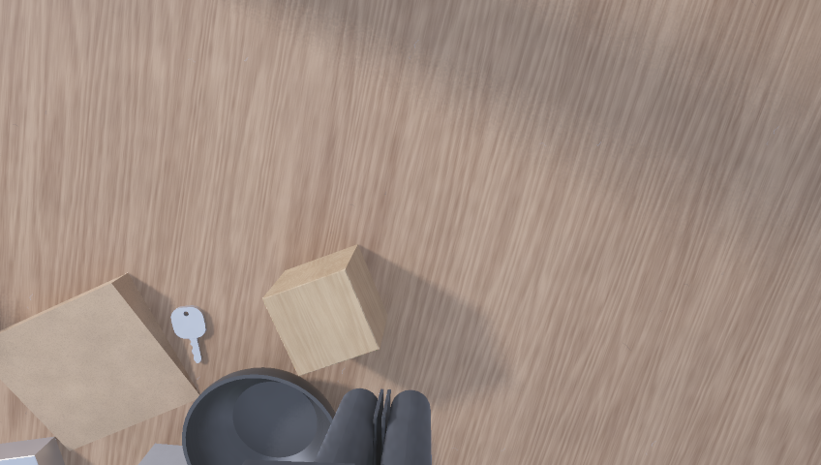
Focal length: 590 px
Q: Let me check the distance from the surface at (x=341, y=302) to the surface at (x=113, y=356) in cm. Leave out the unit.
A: 20.3
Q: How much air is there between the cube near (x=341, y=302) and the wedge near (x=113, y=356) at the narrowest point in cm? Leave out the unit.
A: 10.9
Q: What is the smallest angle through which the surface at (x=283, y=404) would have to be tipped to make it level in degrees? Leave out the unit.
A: 0
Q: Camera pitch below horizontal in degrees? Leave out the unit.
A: 75
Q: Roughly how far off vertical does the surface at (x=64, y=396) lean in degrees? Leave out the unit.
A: 78
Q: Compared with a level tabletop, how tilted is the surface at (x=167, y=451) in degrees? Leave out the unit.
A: 90
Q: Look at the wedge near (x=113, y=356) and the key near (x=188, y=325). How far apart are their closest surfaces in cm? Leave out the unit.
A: 1.1
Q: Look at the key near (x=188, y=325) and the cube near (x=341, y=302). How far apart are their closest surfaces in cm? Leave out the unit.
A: 7.3
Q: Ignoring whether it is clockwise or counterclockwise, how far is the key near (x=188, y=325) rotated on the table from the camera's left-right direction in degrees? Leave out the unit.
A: 83
